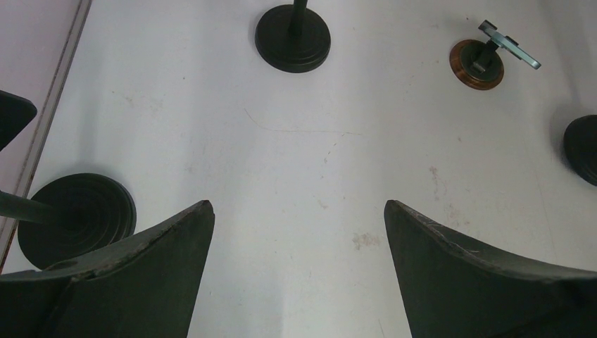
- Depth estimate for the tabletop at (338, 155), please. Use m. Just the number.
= 0.412
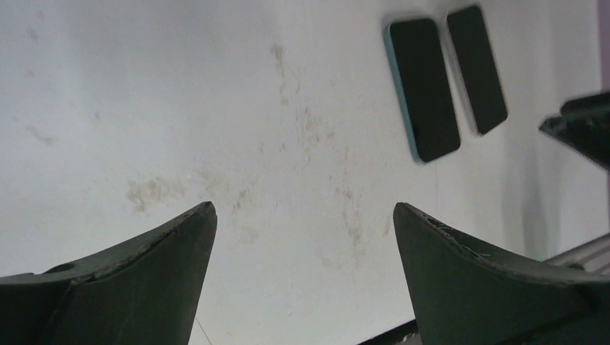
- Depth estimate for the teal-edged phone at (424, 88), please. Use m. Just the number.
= 0.320
